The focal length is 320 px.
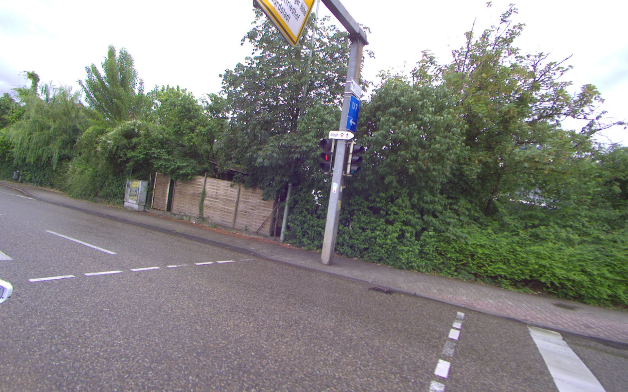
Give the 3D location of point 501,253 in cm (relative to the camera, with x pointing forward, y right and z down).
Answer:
(884, 509, 128)

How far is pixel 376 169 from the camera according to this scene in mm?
9138

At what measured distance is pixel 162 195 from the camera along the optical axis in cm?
1492

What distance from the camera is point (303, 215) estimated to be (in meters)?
11.0

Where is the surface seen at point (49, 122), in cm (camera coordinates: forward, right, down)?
(2306, -1901, -569)

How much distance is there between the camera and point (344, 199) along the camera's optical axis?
10.2 meters

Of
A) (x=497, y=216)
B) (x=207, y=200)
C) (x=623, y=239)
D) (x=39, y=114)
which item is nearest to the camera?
(x=623, y=239)

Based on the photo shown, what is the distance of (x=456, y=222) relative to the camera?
9396 mm

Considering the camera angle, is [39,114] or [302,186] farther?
[39,114]

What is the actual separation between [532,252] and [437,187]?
2964mm

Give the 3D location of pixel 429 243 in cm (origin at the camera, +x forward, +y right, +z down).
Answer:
(927, 329, 106)

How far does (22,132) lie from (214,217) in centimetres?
1889

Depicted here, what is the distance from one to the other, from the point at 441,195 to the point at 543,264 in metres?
3.25

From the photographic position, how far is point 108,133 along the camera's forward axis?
16.4m

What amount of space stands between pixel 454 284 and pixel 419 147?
380cm

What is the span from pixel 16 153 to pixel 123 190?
12.4 meters

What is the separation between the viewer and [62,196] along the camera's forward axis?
19662 millimetres

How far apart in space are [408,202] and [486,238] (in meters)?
2.43

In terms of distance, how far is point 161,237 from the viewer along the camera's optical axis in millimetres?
9989

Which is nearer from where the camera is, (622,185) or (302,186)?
(302,186)

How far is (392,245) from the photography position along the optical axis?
944 centimetres

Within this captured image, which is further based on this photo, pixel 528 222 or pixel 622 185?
pixel 622 185

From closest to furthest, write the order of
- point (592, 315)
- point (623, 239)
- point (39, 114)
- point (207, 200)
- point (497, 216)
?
point (592, 315), point (623, 239), point (497, 216), point (207, 200), point (39, 114)
